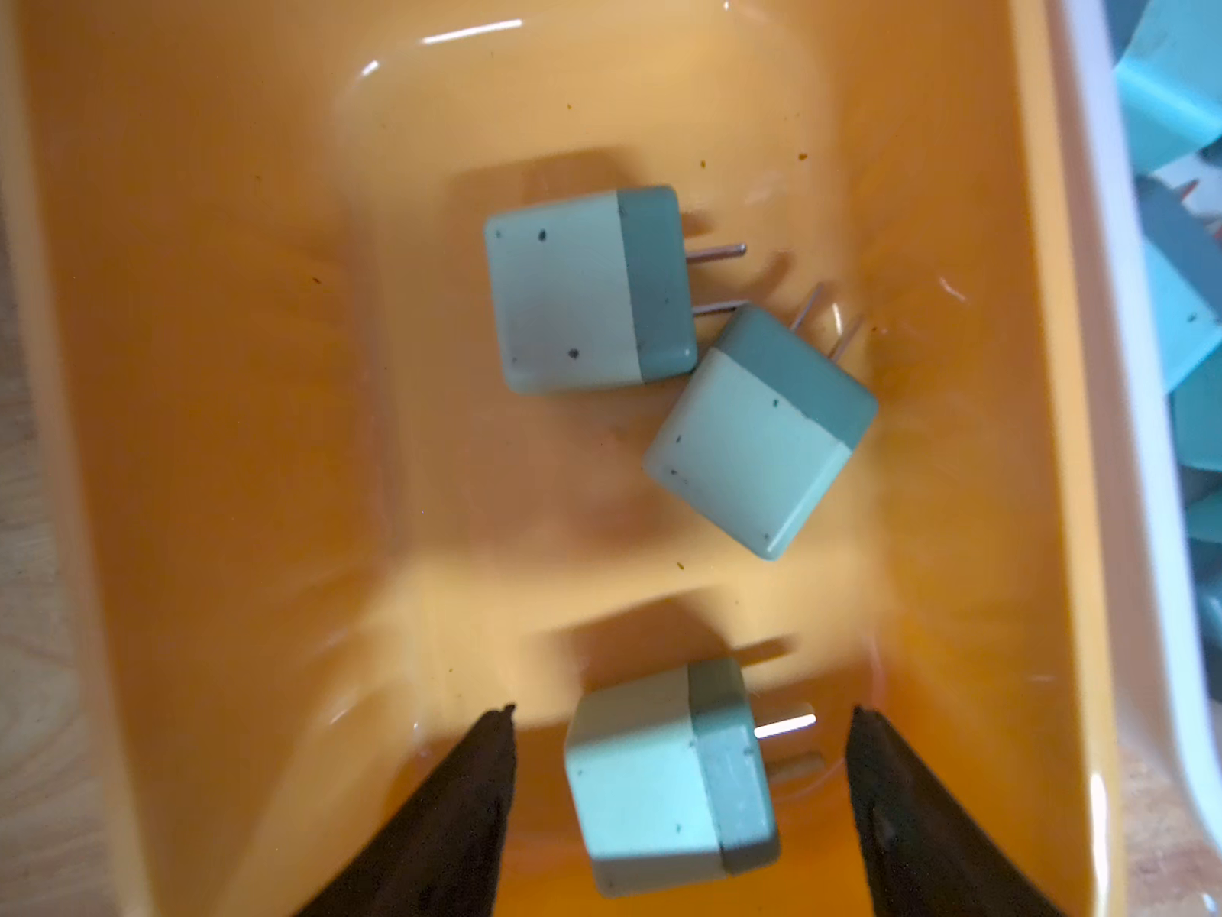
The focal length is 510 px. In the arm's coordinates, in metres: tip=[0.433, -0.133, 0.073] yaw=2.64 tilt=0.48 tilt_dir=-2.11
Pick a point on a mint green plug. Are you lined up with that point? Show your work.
Mint green plug: at (661, 782)
Where the gripper would land: (670, 634)
Gap right in the image ≈ -0.003 m
Gap up in the image ≈ -0.024 m
Image right, in the arm's axes = (cos(yaw), sin(yaw)) = (cos(2.64), sin(2.64)) = (-0.877, 0.481)
Image up, in the arm's axes = (-sin(yaw), cos(yaw)) = (-0.481, -0.877)
Move = gap right × image right + gap up × image up = -0.003 × (-0.877, 0.481) + (-0.024) × (-0.481, -0.877) = (0.014, 0.020) m
Goal = tip + move = (0.433, -0.133) + (0.014, 0.020) = (0.447, -0.113) m
Distance to move = √(0.014² + 0.020²) = 0.024 m
Lined up (within 0.02 m)? 0.024 ≥ 0.02, so no
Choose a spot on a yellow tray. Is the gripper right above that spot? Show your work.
Yellow tray: at (249, 396)
Where the gripper would land: (670, 634)
Gap right in the image ≈ -0.090 m
Gap up in the image ≈ 0.059 m
Image right, in the arm's axes = (cos(yaw), sin(yaw)) = (cos(2.64), sin(2.64)) = (-0.877, 0.481)
Image up, in the arm's axes = (-sin(yaw), cos(yaw)) = (-0.481, -0.877)
Move = gap right × image right + gap up × image up = -0.090 × (-0.877, 0.481) + 0.059 × (-0.481, -0.877) = (0.051, -0.095) m
Goal = tip + move = (0.433, -0.133) + (0.051, -0.095) = (0.484, -0.228) m
Distance to move = √(0.051² + (-0.095)²) = 0.108 m
Lined up (within 0.02 m)? 0.108 ≥ 0.02, so no
